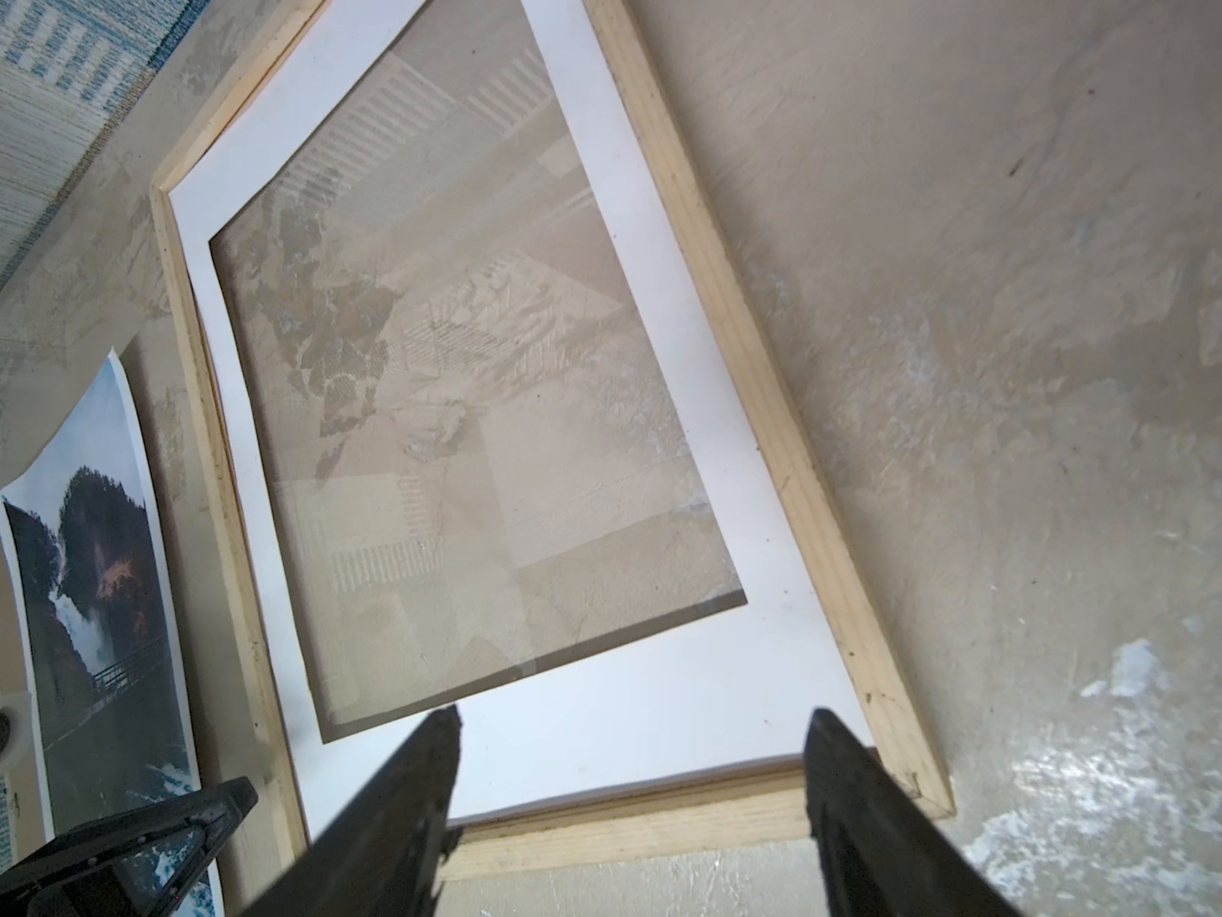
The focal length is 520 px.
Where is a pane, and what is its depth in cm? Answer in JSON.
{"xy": [499, 533], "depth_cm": 24.3}
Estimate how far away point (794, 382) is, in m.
0.187
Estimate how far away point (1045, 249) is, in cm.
15.5
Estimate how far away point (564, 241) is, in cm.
22.9
